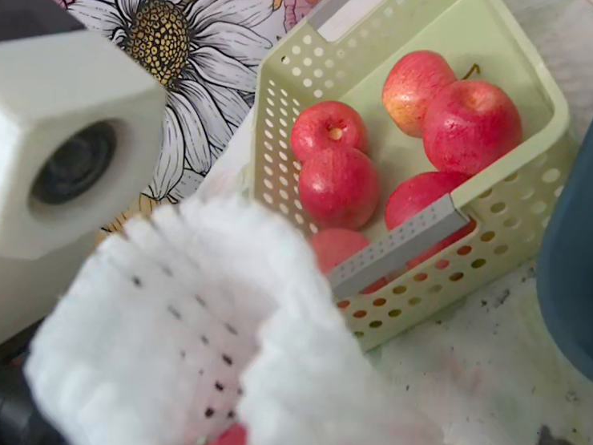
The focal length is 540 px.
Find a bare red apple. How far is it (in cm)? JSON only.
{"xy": [328, 125], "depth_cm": 42.8}
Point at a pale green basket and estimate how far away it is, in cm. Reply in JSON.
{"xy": [441, 11], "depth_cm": 49.2}
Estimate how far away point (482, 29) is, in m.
0.441
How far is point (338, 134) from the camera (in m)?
0.433
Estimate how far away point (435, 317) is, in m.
0.322
